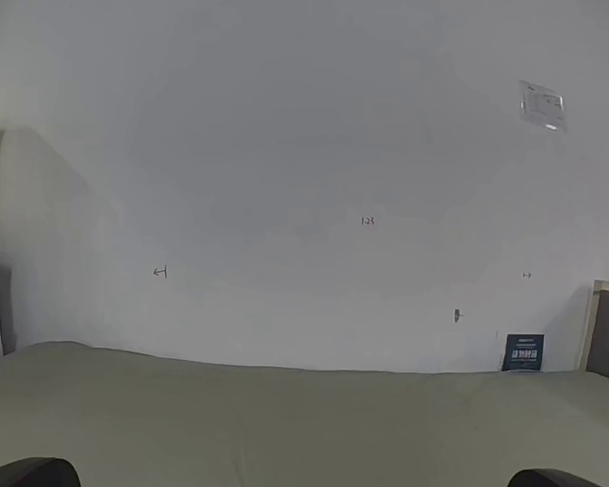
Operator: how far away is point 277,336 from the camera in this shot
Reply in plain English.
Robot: The distance between the lens and point 277,336 is 45.7 inches.
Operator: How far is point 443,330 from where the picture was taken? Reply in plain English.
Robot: From the lens, point 443,330 is about 46.8 inches away.
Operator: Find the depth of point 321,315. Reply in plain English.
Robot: The estimated depth of point 321,315 from the camera is 45.9 inches.
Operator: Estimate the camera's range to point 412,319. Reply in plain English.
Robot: The distance from the camera to point 412,319 is 46.6 inches.
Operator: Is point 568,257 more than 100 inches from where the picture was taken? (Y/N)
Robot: N
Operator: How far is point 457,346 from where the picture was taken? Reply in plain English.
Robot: The picture puts point 457,346 at a depth of 46.9 inches.
